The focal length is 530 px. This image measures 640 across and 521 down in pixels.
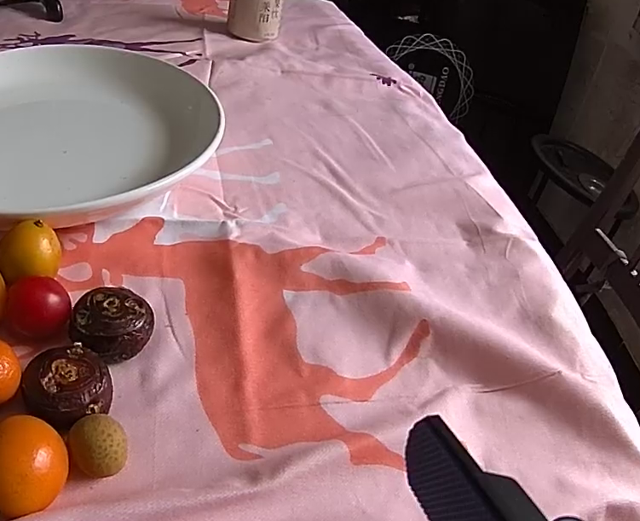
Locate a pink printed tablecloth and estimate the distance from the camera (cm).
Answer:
[366, 195], 38.5 cm

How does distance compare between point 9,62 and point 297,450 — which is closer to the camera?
point 297,450

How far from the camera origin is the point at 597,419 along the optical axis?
265 millimetres

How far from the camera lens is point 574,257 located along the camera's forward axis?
2.823ft

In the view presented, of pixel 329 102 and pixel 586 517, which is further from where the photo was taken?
pixel 329 102

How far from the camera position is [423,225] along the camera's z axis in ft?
1.231

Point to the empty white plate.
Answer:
(190, 153)

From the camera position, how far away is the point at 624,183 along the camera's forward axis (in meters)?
0.757

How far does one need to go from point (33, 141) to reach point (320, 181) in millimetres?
214

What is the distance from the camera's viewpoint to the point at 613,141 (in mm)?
1415

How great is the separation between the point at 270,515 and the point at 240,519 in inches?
0.49

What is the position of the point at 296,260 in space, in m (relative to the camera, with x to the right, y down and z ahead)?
(-0.014, 0.000, 0.305)

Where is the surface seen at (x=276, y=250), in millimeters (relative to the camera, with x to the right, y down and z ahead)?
(-25, -6, 306)

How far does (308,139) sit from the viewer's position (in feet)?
1.407

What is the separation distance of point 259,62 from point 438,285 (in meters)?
0.313

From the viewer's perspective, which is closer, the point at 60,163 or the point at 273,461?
the point at 273,461

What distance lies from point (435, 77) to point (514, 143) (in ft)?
1.165

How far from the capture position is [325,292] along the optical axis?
0.976 ft

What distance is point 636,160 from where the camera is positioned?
726mm

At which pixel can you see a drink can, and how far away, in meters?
(257, 3), 0.568 meters
